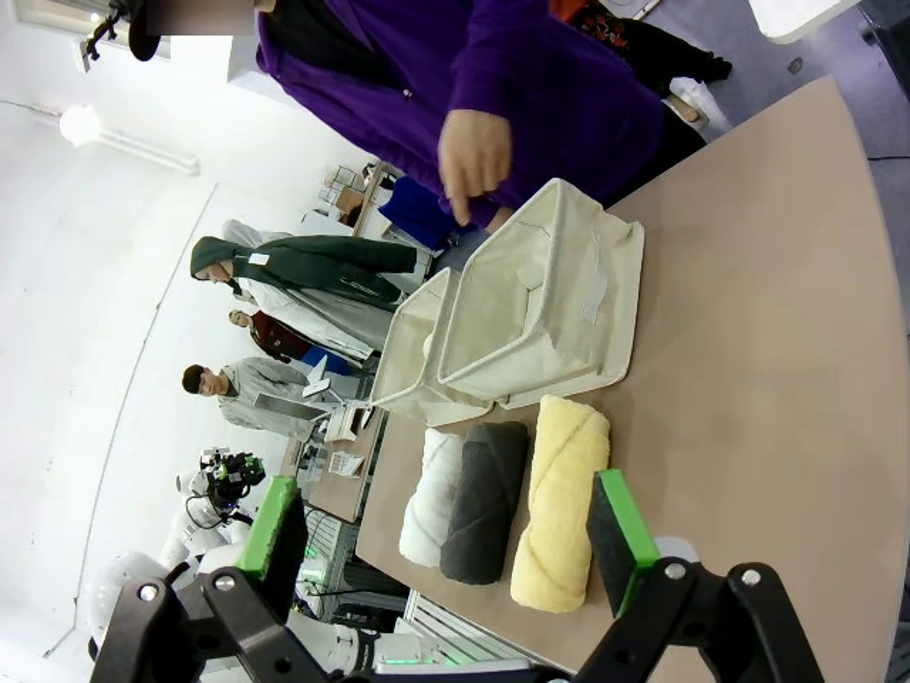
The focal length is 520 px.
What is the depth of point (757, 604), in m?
0.079
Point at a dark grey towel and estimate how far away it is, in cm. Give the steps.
Pixel: (494, 454)
Edge pixels: (467, 583), (501, 424)
Size in pixels = sqrt((501 - 467)**2 + (583 - 424)**2) = 163 px
True size ~ 21.1 cm
Depth = focal length * true size / size in pixels = 520 * 21.1 / 163 = 67.3 cm
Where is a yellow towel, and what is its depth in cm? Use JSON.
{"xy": [573, 433], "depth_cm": 51.1}
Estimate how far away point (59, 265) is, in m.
4.386
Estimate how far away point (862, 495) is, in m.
0.269
